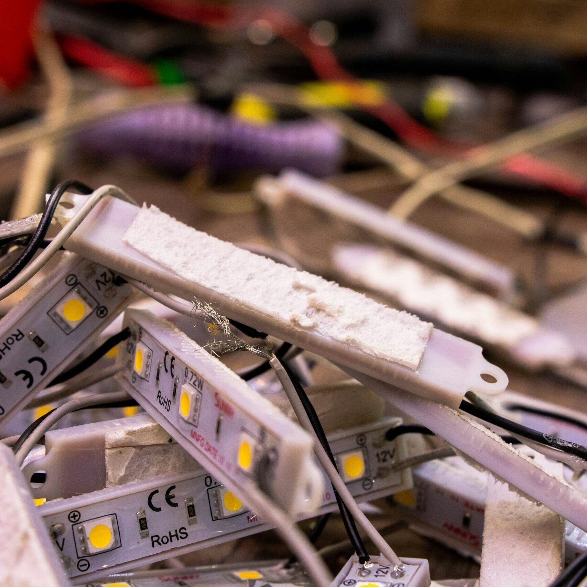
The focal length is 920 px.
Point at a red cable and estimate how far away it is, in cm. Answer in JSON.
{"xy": [107, 62], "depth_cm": 33.7}
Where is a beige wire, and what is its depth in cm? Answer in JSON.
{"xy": [404, 161], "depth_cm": 29.6}
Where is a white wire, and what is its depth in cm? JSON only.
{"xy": [331, 468], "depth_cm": 14.2}
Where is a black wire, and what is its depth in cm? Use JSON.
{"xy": [326, 448], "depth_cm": 14.5}
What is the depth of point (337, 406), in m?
0.154
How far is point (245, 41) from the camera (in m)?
0.368
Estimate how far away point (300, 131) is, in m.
0.290
